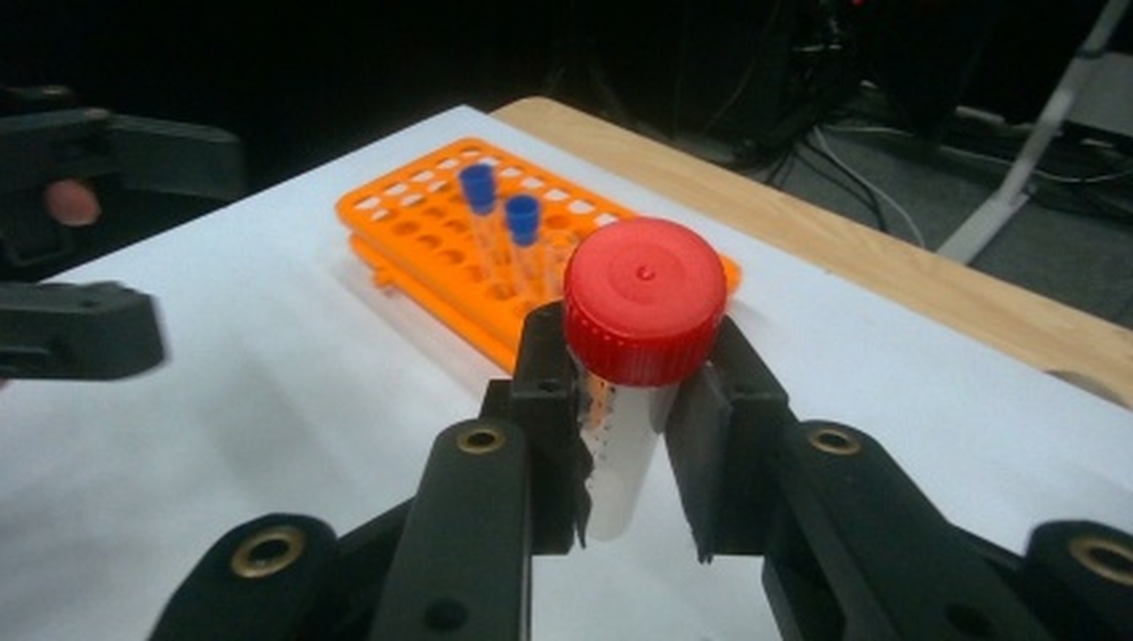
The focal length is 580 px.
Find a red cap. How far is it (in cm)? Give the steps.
Pixel: (642, 287)
Edges: (645, 220), (645, 385)
Apparent span = 385 − 220 = 165 px
Physical span ≈ 2.0 cm
Distance from the camera = focal length × physical span ÷ apparent span = 580 × 2.0 ÷ 165 = 7.0 cm
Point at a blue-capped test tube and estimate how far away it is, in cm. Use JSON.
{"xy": [522, 206], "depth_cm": 25.3}
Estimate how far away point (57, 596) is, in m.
0.25
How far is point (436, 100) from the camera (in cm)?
128.6
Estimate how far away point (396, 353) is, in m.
0.35
